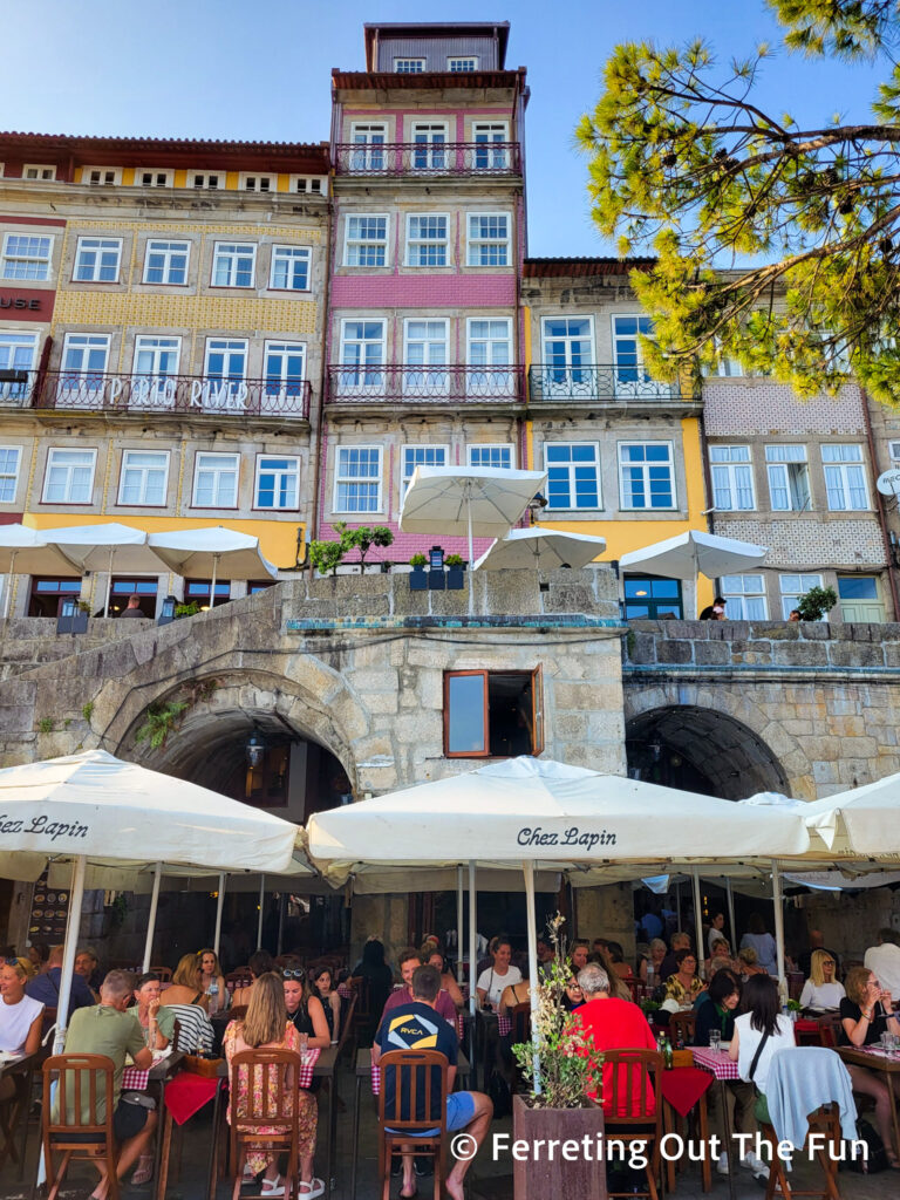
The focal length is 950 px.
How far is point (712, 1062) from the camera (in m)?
5.988
